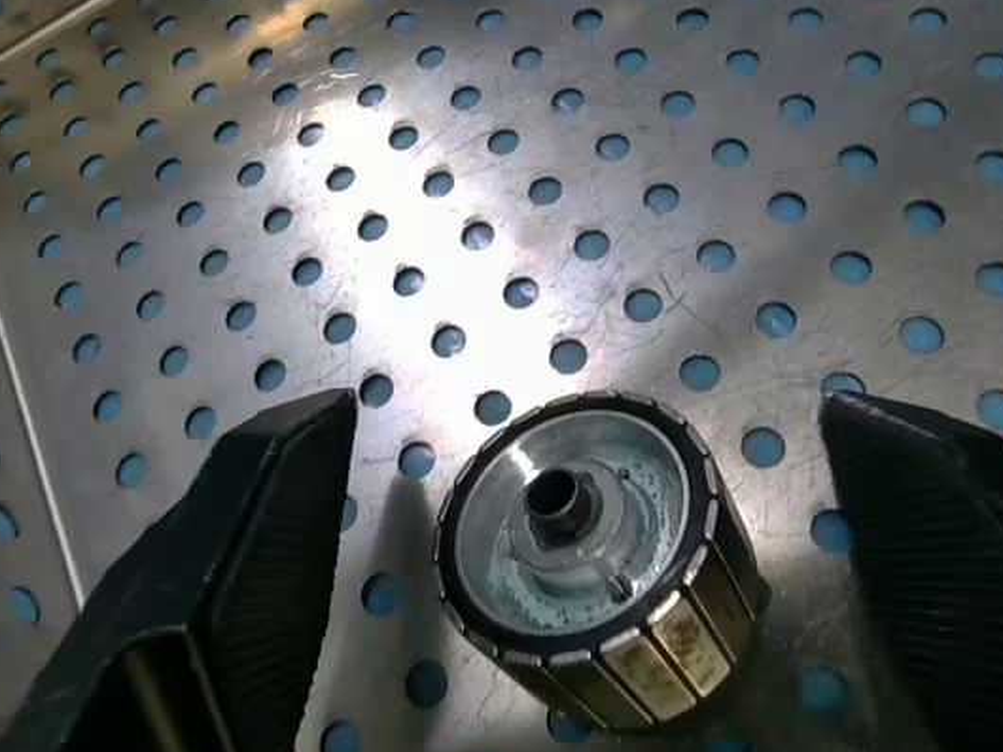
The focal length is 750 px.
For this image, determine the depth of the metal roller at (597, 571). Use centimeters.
8.4
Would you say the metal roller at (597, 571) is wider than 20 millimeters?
Yes.
